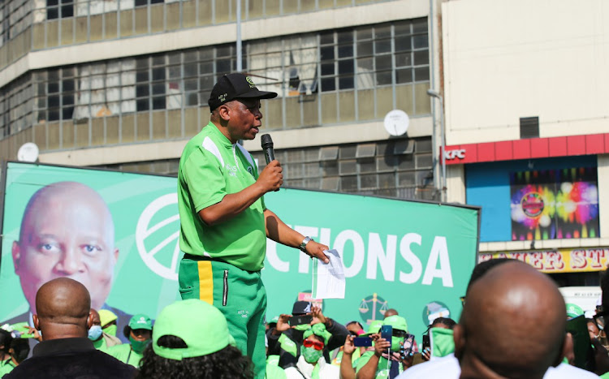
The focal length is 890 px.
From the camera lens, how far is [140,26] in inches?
1228

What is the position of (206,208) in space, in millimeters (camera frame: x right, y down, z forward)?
(-453, 90, 4105)

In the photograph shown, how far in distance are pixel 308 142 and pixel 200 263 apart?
24188mm

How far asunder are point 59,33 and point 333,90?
10.9 metres

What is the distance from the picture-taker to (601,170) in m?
25.6

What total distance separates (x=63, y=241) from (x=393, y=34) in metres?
18.8

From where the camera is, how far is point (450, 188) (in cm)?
2697

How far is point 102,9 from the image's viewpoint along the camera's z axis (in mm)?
31906

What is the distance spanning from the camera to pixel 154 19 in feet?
102

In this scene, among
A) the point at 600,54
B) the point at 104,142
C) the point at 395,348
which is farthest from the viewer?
the point at 104,142

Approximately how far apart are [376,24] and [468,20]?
9.36 ft

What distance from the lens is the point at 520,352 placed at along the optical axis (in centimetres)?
159

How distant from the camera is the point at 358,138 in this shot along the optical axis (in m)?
27.8

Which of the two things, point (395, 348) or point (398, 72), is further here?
point (398, 72)

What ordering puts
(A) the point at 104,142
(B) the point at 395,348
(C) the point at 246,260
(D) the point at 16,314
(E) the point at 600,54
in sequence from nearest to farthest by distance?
(C) the point at 246,260
(B) the point at 395,348
(D) the point at 16,314
(E) the point at 600,54
(A) the point at 104,142

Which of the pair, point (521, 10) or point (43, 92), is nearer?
point (521, 10)

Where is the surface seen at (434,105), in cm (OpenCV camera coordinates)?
(399, -256, 2711)

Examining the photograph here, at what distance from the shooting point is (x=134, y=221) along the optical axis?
11.3m

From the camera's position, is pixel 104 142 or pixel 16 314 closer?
pixel 16 314

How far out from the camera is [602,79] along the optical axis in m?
25.7

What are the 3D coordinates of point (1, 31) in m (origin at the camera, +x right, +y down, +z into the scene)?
(-12.20, -6.37, 35.66)

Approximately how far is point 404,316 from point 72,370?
908 cm

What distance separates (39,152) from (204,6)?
8.05m
